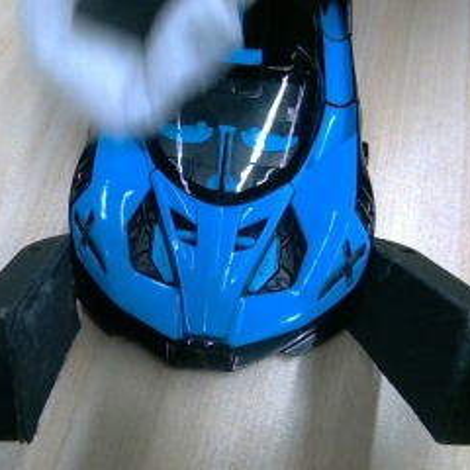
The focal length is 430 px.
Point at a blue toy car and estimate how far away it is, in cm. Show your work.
Pixel: (224, 208)
Edges: (72, 208), (365, 169)
Span in the image = √((365 - 72)² + (208 - 169)²) = 296 px
Real span ≈ 5.8 cm
Depth = focal length · real span / span in the image = 430 · 5.8 / 296 = 8.4 cm
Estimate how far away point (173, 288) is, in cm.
7.9
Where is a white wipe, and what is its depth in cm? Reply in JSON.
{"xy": [126, 79], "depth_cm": 9.0}
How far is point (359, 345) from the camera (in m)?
0.10
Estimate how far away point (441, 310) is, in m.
0.07
